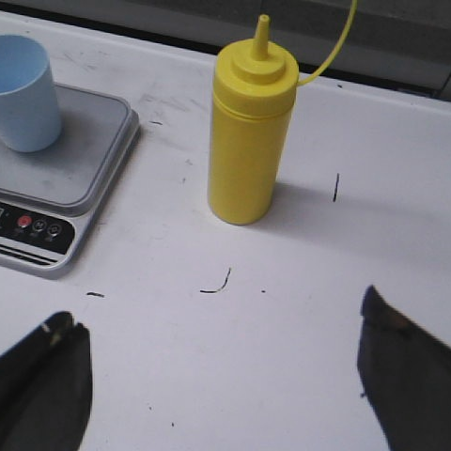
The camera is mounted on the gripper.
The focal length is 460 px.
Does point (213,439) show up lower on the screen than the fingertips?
yes

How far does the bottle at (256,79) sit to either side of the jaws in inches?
right 1.0 in

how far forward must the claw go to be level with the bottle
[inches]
9.0 in

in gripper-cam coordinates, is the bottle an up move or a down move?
up

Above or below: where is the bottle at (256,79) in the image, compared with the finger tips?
above

